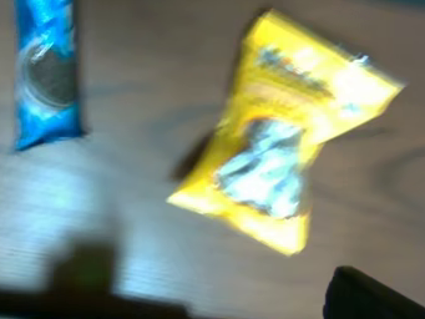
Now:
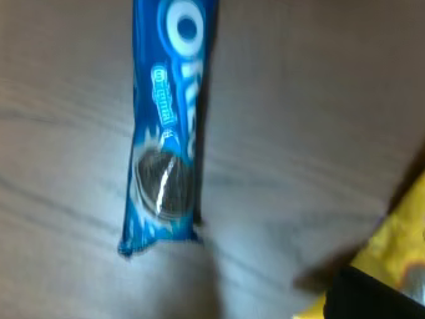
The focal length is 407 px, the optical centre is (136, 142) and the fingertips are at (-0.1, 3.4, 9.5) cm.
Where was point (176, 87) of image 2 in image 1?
out of view
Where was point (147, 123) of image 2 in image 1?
[28, 28]
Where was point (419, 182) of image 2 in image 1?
[240, 65]
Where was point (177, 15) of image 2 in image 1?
out of view
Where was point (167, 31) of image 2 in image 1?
out of view
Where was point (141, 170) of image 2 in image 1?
[28, 66]
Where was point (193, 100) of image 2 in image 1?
[66, 1]
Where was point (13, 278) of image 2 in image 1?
out of view
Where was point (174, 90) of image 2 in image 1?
out of view
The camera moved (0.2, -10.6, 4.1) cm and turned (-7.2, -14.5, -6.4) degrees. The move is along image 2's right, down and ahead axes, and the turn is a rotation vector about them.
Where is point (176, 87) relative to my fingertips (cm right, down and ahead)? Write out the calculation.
Match in image 1: out of view, so can't triangulate
Depth by eye ≈ 21.6 cm
Right of the camera = (x - centre x) * depth / focal length = (176 - 136) * 21.6 / 407 = 2.1 cm
Down from the camera = (y - centre y) * depth / focal length = (87 - 142) * 21.6 / 407 = -2.9 cm
From the fingertips = (right, down, depth) - fingertips = (2.1, -2.9, 21.6) - (-0.1, 3.4, 9.5) = (2.2, -6.3, 12.1) cm
Between the fingers? no
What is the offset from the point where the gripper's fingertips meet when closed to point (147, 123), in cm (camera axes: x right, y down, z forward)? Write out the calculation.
Match in image 1: (28, 28)
Lens distortion: small
Without the rotation = (28, 28) rotated by (7.2, 14.5, 6.4) degrees = (147, -31)
Disparity in y = -31 - 123 = -154 px
Pixels from centre = -31 - 142 = -173 px
Depth = (focal length * move down - pixels from centre * move ahead) / disparity = (407 * (-10.6) - (-173) * 4.1) / (-154) = (-4314.2 - (-709.3)) / (-154) = -3604.9 / (-154) = 23.4 cm
Right of the camera = (x - centre x) * depth / focal length = (147 - 136) * 23.4 / 407 = 0.6 cm
Down from the camera = (y - centre y) * depth / focal length = (123 - 142) * 23.4 / 407 = -1.1 cm
From the fingertips = (right, down, depth) - fingertips = (0.6, -1.1, 23.4) - (-0.1, 3.4, 9.5) = (0.7, -4.5, 13.9) cm
Between the fingers? no
